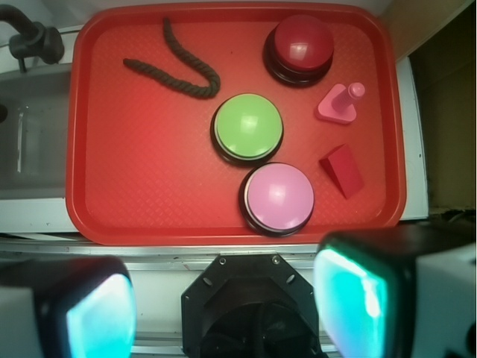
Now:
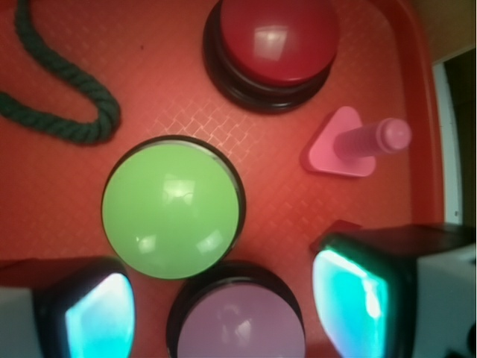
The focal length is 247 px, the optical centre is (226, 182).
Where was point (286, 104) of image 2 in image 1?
[307, 81]
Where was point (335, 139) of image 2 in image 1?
[332, 100]
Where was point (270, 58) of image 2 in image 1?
[298, 59]
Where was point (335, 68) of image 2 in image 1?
[335, 65]
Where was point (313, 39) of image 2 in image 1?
[320, 48]
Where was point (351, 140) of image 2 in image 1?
[339, 97]
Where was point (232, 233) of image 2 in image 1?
[277, 136]
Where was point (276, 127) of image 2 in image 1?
[301, 95]
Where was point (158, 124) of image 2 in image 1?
[238, 91]
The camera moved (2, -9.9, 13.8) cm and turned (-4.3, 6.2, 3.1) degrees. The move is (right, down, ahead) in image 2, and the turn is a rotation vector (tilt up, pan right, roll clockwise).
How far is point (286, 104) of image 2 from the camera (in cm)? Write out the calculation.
Same point in image 1: (307, 81)
Lens distortion: small
With the camera's turn undone = (307, 81) rotated by (4.3, -6.2, -3.1) degrees = (275, 58)
Shift in y = 58 - 104 = -46 px
Pixels from centre = 58 - 182 = -124 px
Depth = (focal length * move down - pixels from centre * move ahead) / shift = (247 * (-9.9) - (-124) * 13.8) / (-46) = (-2445.3 - (-1711.2)) / (-46) = -734.1 / (-46) = 16.0 cm
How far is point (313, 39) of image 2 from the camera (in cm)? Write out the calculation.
Same point in image 1: (320, 48)
Lens distortion: too large to triangulate
Estimated depth ≈ 13.9 cm
